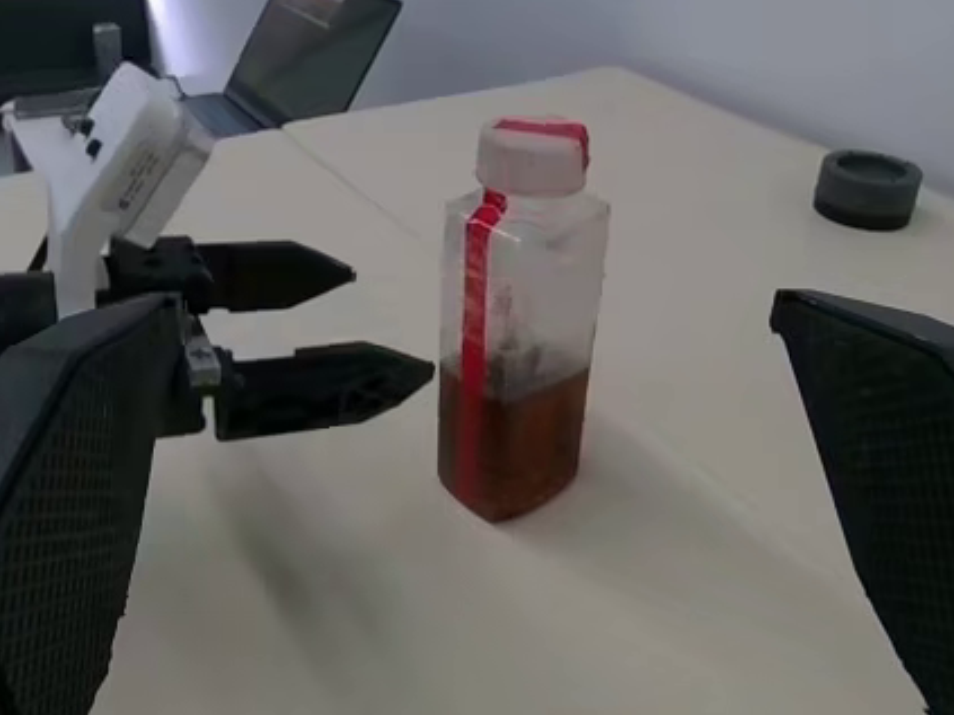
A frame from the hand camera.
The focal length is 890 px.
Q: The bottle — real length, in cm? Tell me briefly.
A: Somewhere around 15.5 cm.
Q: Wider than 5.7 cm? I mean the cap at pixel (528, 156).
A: no
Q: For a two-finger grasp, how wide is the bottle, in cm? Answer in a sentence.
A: That'd be about 5.6 cm.
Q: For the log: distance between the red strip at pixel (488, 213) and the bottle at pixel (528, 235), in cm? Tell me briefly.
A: Estimated: 1.6 cm.
